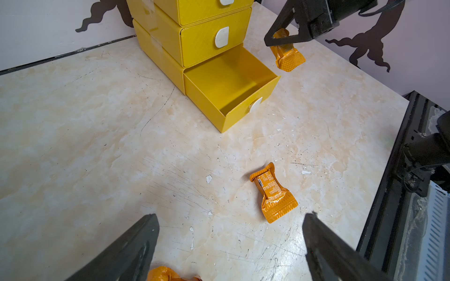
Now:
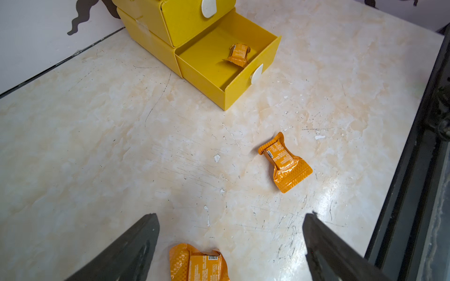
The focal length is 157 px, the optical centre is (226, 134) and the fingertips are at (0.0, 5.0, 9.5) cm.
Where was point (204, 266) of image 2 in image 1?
out of view
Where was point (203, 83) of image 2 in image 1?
[205, 104]
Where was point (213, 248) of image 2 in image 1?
[194, 275]
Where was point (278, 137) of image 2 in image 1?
[268, 167]
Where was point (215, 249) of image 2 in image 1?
[196, 276]
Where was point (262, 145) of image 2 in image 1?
[254, 172]
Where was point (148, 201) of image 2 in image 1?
[131, 215]
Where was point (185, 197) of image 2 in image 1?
[171, 215]
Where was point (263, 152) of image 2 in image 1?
[254, 180]
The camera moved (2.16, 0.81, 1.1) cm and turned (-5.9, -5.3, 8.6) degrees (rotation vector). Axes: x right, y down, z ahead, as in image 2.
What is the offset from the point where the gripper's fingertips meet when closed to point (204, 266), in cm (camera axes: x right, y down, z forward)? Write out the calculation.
Same point in image 1: out of view, so can't triangulate
Depth by eye ≈ 20.6 cm
Right of the camera ≈ -2.9 cm
Down from the camera ≈ 16.2 cm
From the fingertips = (right, down, depth) − fingertips = (-2.9, 16.2, 20.6) − (0.0, 5.0, 9.5) = (-2.9, 11.2, 11.1) cm
Is that point where the fingertips would close? no
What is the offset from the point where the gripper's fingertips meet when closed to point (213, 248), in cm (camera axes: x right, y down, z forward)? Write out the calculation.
Same point in image 1: (194, 275)
Lens distortion: small, but non-square pixels can throw off triangulation
Depth by eye ≈ 23.0 cm
Right of the camera ≈ -1.9 cm
Down from the camera ≈ 15.6 cm
From the fingertips = (right, down, depth) − fingertips = (-1.9, 15.6, 23.0) − (0.0, 5.0, 9.5) = (-1.9, 10.6, 13.5) cm
Is that point where the fingertips would close? no
